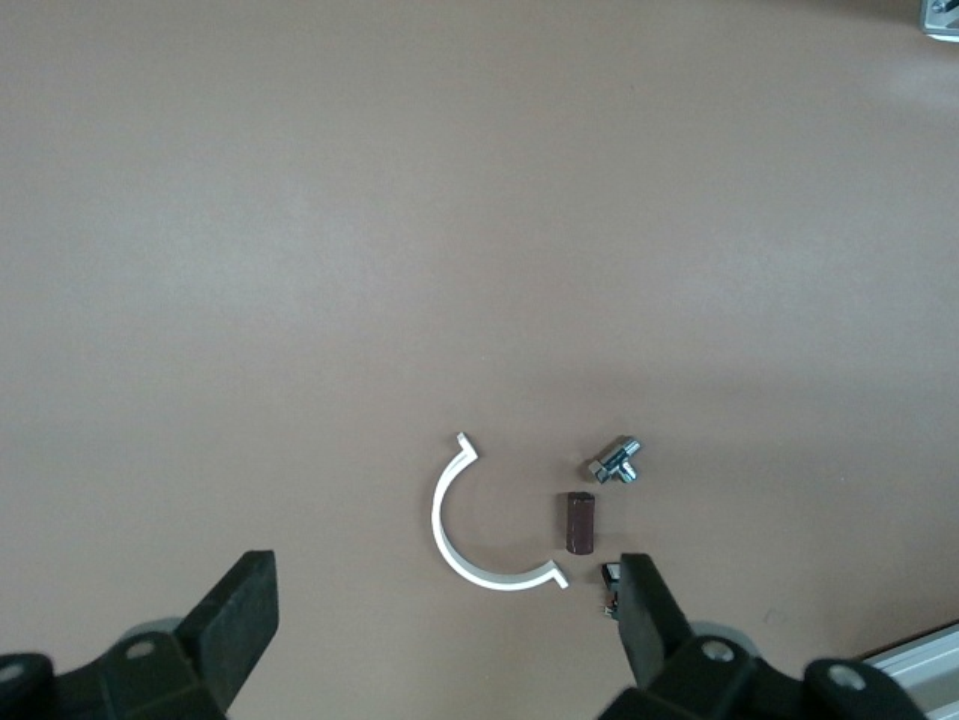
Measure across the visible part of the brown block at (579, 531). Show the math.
Real size ≈ 6.8 cm
Edges: (579, 492), (579, 555)
Size in the image = 555 − 492 = 63 px
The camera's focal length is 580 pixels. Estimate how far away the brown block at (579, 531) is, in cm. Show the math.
Distance from the camera = focal length × real size / size in the image = 580 × 6.8 / 63 = 62.6 cm
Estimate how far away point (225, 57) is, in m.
0.578
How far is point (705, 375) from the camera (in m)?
0.634
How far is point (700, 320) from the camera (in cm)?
62.8
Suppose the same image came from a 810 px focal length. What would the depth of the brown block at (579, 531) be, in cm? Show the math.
Distance from the camera = focal length × real size / size in the image = 810 × 6.8 / 63 = 87.4 cm
